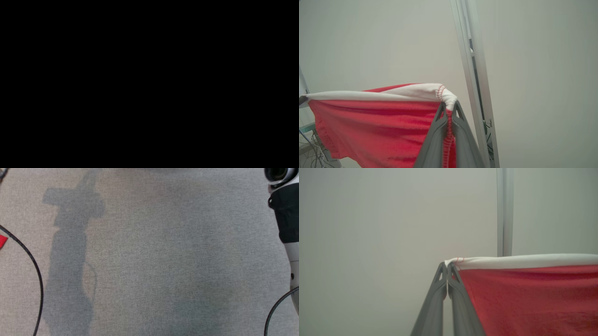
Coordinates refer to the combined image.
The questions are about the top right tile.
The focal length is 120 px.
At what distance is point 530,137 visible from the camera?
0.397 metres

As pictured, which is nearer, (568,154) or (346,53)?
(568,154)

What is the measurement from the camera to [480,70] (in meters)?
0.404

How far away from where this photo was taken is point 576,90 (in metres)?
0.322

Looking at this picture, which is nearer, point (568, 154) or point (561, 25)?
point (561, 25)

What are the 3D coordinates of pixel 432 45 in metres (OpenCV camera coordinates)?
(-0.057, -0.184, 0.436)

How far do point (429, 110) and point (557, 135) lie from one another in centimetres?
46.5

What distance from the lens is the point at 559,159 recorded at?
37.9cm

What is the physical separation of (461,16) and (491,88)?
0.883ft

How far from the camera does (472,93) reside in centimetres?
42.8

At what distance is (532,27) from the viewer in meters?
0.325

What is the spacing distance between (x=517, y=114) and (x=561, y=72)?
17.8 centimetres

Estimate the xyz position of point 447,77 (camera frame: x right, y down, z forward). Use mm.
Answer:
(-3, -64, 445)

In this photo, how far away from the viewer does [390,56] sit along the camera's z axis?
45.0 centimetres

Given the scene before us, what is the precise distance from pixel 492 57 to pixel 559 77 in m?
0.205

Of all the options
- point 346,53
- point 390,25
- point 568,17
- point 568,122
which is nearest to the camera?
point 568,17

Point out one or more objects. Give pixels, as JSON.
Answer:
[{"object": "red garment", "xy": [381, 125]}]

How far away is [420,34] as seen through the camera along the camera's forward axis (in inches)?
17.39
